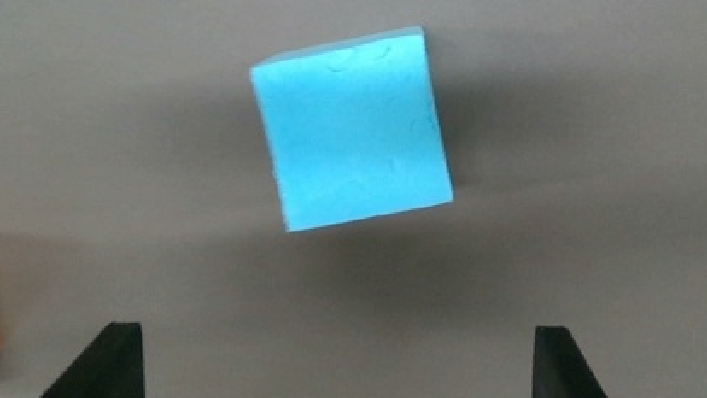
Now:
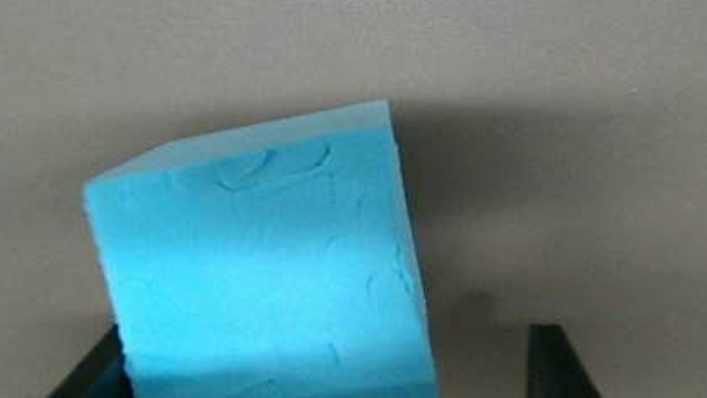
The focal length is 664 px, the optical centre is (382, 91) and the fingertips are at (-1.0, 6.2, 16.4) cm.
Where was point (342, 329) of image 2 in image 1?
[397, 151]
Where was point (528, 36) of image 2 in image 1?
out of view
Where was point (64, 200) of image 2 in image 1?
[218, 107]
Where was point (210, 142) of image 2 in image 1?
[317, 49]
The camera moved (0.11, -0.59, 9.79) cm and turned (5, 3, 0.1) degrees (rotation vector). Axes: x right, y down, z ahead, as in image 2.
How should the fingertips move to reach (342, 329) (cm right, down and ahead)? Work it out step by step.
In image 1: (397, 151)
Lens distortion: small
With the camera's turn undone = (397, 151) rotated by (-5, -3, -0.1) degrees = (362, 210)
Parallax in y = 210 - 329 = -119 px
Pixels from centre = 210 - 91 = 119 px
Depth = (focal length * move down - pixels from centre * move ahead) / parallax = (664 * (-0.59) - 119 * 9.79) / (-119) = (-391.76 - 1165.01) / (-119) = -1556.77 / (-119) = 13.1 cm
Right of the camera = (x - centre x) * depth / focal length = (342 - 382) * 13.1 / 664 = -0.8 cm
Down from the camera = (y - centre y) * depth / focal length = (329 - 91) * 13.1 / 664 = 4.7 cm
Offset = (right, down, depth) - fingertips = (-0.8, 4.7, 13.1) - (-1.0, 6.2, 16.4) = (0.2, -1.5, -3.3) cm
Would the fingertips close on that exact spot? maybe
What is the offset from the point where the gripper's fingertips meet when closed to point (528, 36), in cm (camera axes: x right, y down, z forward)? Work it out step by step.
In image 1: out of view, so can't triangulate
Estimated depth ~ 18.0 cm
Right of the camera = (x - centre x) * depth / focal length = (528 - 382) * 18.0 / 664 = 4.0 cm
Down from the camera = (y - centre y) * depth / focal length = (36 - 91) * 18.0 / 664 = -1.5 cm
Offset = (right, down, depth) - fingertips = (4.0, -1.5, 18.0) - (-1.0, 6.2, 16.4) = (5.0, -7.7, 1.6) cm
Would the fingertips close on that exact spot? no
